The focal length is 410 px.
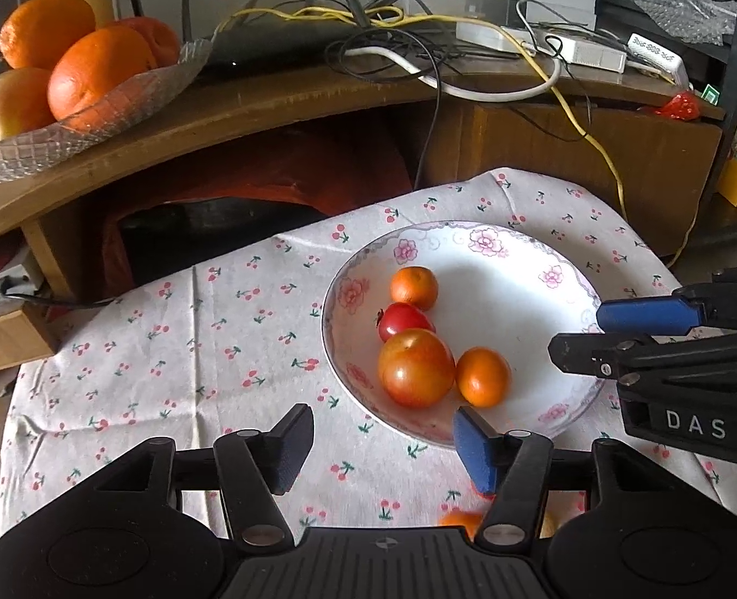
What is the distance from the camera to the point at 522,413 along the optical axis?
8.30 inches

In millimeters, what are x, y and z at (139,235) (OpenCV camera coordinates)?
(-216, -62, 339)

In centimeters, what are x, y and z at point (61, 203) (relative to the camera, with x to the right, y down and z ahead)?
(-24.1, -7.8, 24.7)

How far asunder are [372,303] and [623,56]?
1.642 feet

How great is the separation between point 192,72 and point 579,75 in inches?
14.73

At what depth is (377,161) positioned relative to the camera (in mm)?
475

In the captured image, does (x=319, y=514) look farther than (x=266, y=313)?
No

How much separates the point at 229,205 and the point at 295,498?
28.5cm

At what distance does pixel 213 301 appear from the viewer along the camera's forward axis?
30.3 centimetres

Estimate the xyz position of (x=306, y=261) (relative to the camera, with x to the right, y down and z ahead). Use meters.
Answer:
(-0.050, -0.031, 0.327)

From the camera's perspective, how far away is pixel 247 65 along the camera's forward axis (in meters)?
0.33

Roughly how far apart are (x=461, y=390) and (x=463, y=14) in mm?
569

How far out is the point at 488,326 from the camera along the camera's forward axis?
26.4 centimetres

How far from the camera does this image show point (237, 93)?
0.918 feet

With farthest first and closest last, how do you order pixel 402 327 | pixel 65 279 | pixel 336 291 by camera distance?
pixel 65 279, pixel 336 291, pixel 402 327

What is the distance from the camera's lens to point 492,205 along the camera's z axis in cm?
34.0

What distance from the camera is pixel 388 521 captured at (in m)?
0.19

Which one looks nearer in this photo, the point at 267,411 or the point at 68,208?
the point at 267,411

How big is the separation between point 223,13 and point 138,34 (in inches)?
12.77

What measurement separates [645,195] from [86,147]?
23.37 inches

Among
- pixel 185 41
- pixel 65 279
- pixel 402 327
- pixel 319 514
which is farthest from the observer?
pixel 185 41

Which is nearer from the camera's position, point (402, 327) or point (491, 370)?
point (491, 370)

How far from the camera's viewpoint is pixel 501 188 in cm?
34.5
